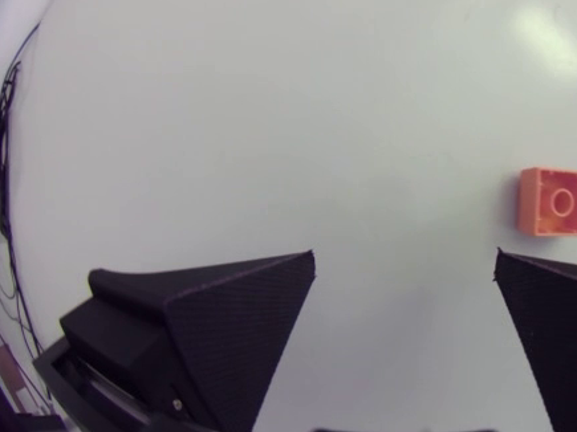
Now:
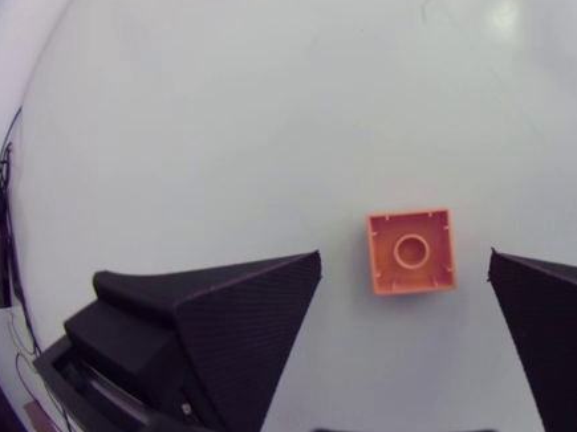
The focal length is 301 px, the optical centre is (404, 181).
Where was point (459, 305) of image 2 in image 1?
[564, 256]
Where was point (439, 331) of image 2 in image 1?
hidden
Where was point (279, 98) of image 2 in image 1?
[437, 52]
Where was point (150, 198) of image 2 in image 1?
[252, 122]
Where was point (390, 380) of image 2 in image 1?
[500, 324]
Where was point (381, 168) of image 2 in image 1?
[525, 135]
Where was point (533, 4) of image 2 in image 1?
out of view
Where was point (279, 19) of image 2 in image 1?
out of view
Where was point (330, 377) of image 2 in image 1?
[448, 322]
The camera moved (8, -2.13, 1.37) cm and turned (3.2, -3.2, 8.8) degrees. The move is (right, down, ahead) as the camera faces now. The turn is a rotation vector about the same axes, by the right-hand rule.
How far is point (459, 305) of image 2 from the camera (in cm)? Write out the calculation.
Match in image 1: (564, 256)
Lens distortion: too large to triangulate
Estimated depth: about 12.9 cm
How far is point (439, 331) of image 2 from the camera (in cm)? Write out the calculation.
Match in image 1: hidden, so can't triangulate
Estimated depth: about 12.8 cm
